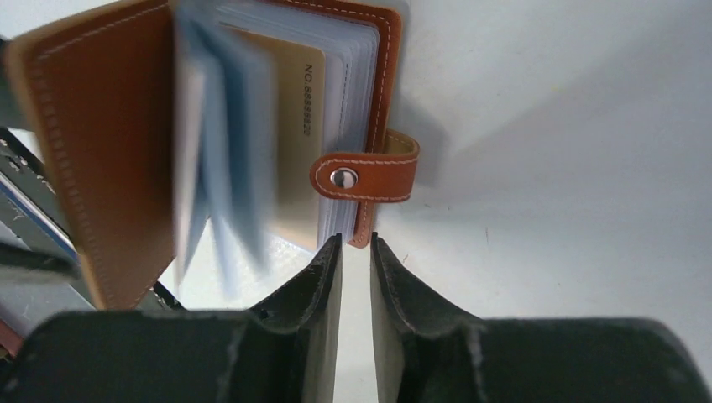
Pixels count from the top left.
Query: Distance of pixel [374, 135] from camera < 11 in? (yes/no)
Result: Yes
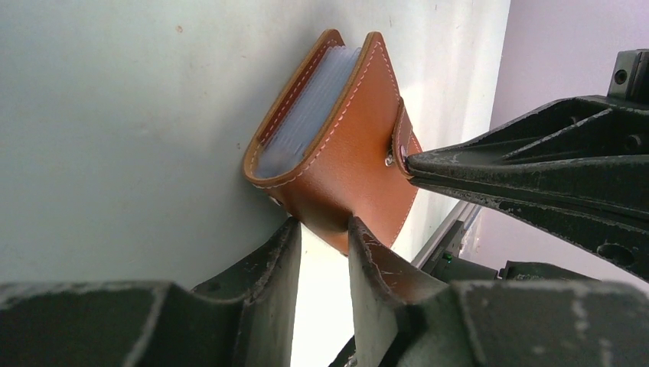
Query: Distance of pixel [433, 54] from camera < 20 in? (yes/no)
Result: Yes
